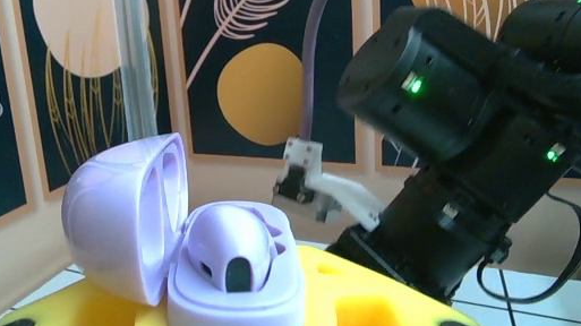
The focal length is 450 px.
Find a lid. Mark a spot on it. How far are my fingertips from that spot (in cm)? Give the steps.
Where the fingertips would meet: at (236, 270), depth ≈ 9.4 cm
Lid: at (125, 198), depth ≈ 6.5 cm
Forward = object depth - fingertip depth = 6.5 - 9.4 = -2.9 cm
Right of the fingertips ≈ -1.7 cm
Down from the fingertips ≈ -2.1 cm
Straight-line distance = sqrt(forward^2 + right^2 + down^2) = sqrt((-2.9)^2 + (-1.7)^2 + (-2.1)^2) = 4.0 cm
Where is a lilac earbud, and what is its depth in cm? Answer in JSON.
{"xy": [230, 247], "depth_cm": 6.4}
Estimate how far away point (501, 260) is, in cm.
24.4
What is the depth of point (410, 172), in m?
0.708
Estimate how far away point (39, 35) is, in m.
0.680
